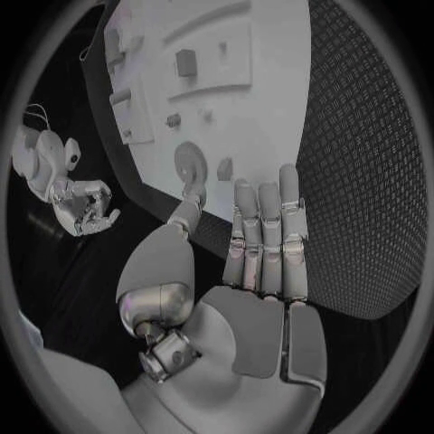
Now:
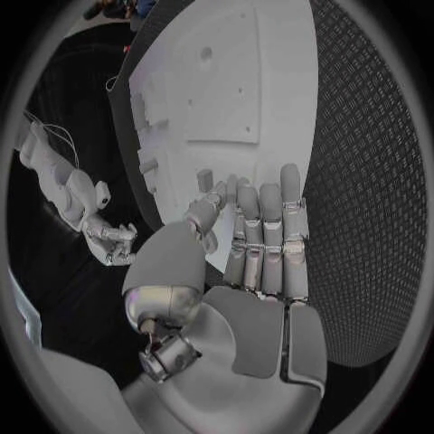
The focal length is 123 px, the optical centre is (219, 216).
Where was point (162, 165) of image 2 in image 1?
[135, 92]
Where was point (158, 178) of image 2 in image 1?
[132, 114]
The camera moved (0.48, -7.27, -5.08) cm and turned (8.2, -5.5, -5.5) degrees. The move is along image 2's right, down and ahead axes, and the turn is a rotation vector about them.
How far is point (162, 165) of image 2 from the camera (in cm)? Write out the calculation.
Match in image 1: (135, 92)
Lens distortion: too large to triangulate
Estimated depth ≈ 21.7 cm
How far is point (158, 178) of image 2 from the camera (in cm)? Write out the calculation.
Match in image 1: (132, 114)
Lens distortion: too large to triangulate
Estimated depth ≈ 25.0 cm
